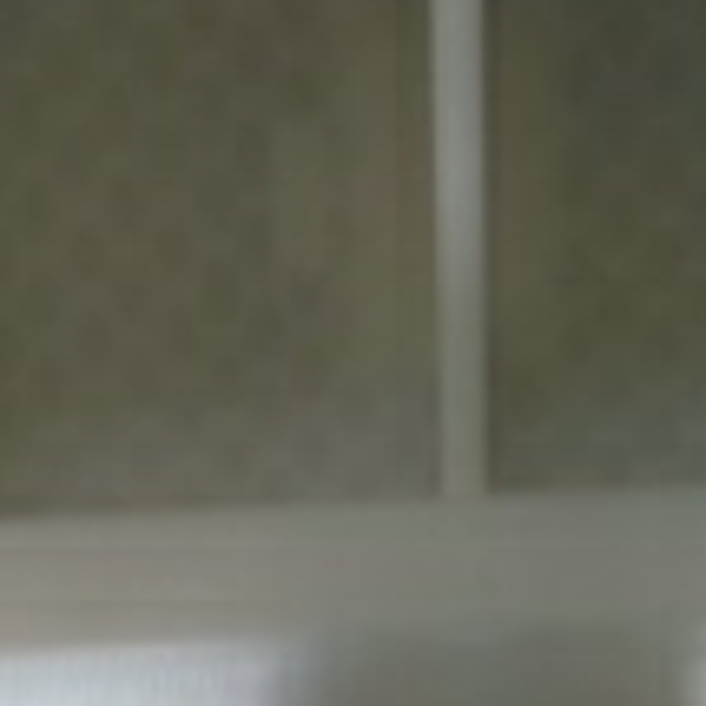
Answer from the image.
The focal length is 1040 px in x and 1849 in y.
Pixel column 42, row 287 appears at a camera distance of 13 centimeters.
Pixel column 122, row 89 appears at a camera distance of 13 centimeters.
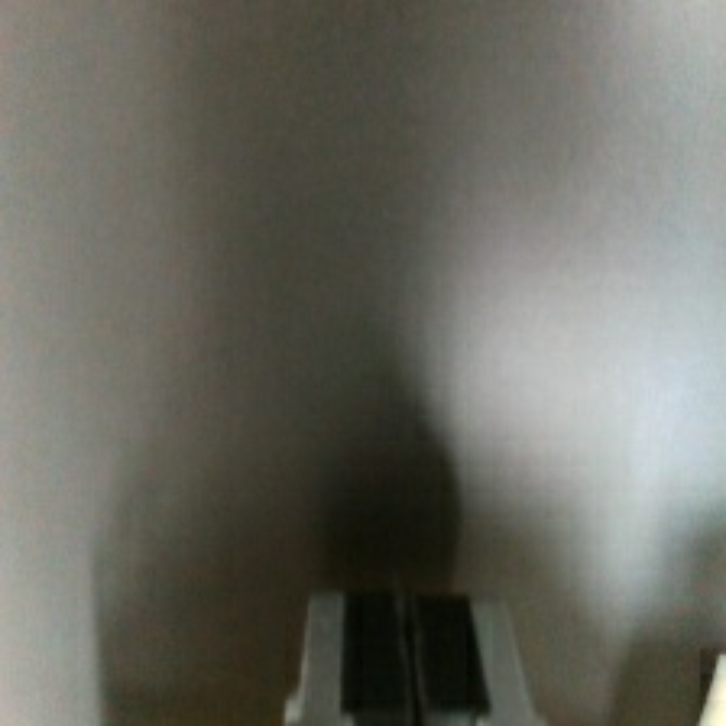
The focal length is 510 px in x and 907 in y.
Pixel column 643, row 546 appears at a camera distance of 9 centimeters.
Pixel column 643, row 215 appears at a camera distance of 7 centimeters.
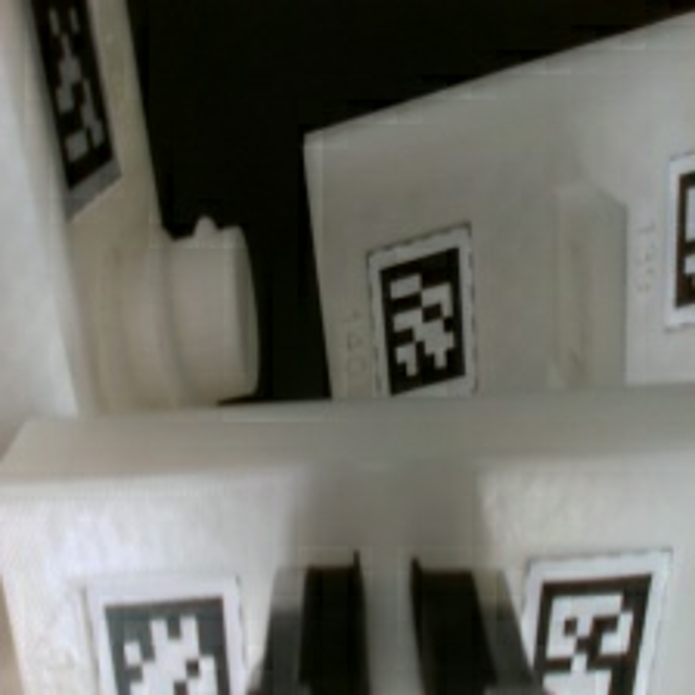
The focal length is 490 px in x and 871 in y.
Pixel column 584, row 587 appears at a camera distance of 8 centimeters.
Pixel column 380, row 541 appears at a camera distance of 7 centimeters.
